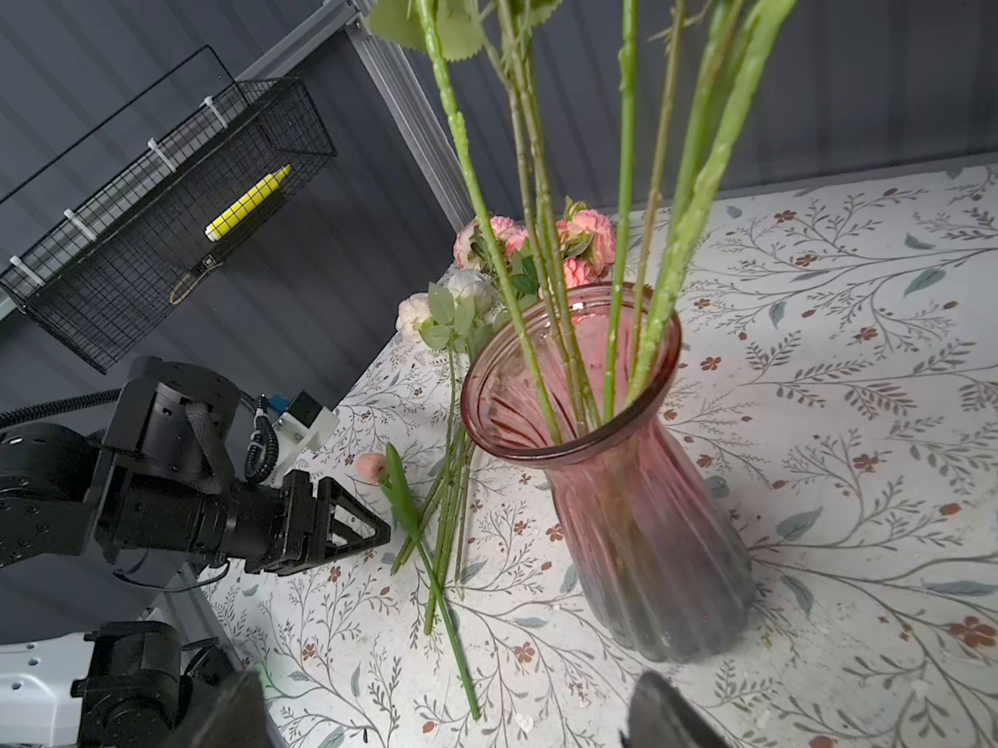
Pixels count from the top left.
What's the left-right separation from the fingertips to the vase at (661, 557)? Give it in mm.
111 right
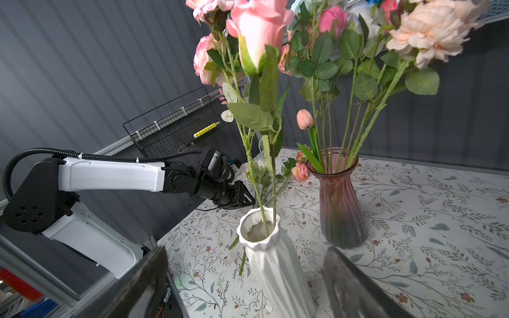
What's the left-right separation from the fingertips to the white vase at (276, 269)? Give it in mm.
48 right
